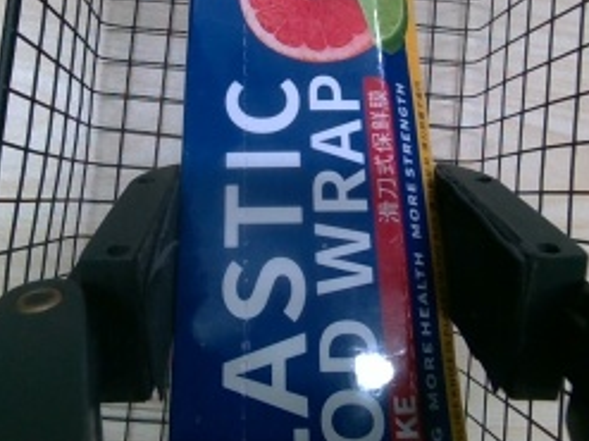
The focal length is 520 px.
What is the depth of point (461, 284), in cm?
8.1
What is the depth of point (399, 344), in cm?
7.3
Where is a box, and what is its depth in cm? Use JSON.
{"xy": [313, 368], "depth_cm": 7.1}
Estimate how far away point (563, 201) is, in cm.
20.7
